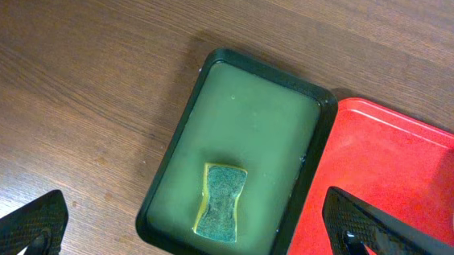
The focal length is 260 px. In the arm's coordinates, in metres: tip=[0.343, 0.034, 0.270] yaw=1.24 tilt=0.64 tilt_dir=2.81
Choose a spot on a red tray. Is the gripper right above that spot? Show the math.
Red tray: pixel (386, 161)
Where the gripper would land: (195, 171)
Offset right in the image ≈ 0.275 m
Offset up in the image ≈ 0.015 m
Image right, in the arm's axes = (cos(yaw), sin(yaw)) = (cos(1.24), sin(1.24)) = (0.325, 0.946)
Image up, in the arm's axes = (-sin(yaw), cos(yaw)) = (-0.946, 0.325)
Move = offset right * image right + offset up * image up = 0.275 * (0.325, 0.946) + 0.015 * (-0.946, 0.325) = (0.075, 0.265) m
Goal = tip + move = (0.343, 0.034) + (0.075, 0.265) = (0.418, 0.299) m
Distance to move = sqrt(0.075^2 + 0.265^2) = 0.275 m
Lined up (within 0.02 m)? 0.275 >= 0.02, so no
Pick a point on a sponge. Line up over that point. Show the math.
Sponge: pixel (215, 227)
Where the gripper would land: (195, 171)
Offset right in the image ≈ 0.026 m
Offset up in the image ≈ -0.068 m
Image right, in the arm's axes = (cos(yaw), sin(yaw)) = (cos(1.24), sin(1.24)) = (0.325, 0.946)
Image up, in the arm's axes = (-sin(yaw), cos(yaw)) = (-0.946, 0.325)
Move = offset right * image right + offset up * image up = 0.026 * (0.325, 0.946) + (-0.068) * (-0.946, 0.325) = (0.073, 0.002) m
Goal = tip + move = (0.343, 0.034) + (0.073, 0.002) = (0.416, 0.036) m
Distance to move = sqrt(0.073^2 + 0.002^2) = 0.073 m
Lined up already (within 0.02 m)? 0.073 >= 0.02, so no
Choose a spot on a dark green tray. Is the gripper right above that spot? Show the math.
Dark green tray: pixel (154, 237)
Where the gripper would land: (195, 171)
Offset right in the image ≈ -0.053 m
Offset up in the image ≈ -0.085 m
Image right, in the arm's axes = (cos(yaw), sin(yaw)) = (cos(1.24), sin(1.24)) = (0.325, 0.946)
Image up, in the arm's axes = (-sin(yaw), cos(yaw)) = (-0.946, 0.325)
Move = offset right * image right + offset up * image up = -0.053 * (0.325, 0.946) + (-0.085) * (-0.946, 0.325) = (0.063, -0.078) m
Goal = tip + move = (0.343, 0.034) + (0.063, -0.078) = (0.406, -0.044) m
Distance to move = sqrt(0.063^2 + (-0.078)^2) = 0.100 m
Lined up (within 0.02 m)? 0.100 >= 0.02, so no
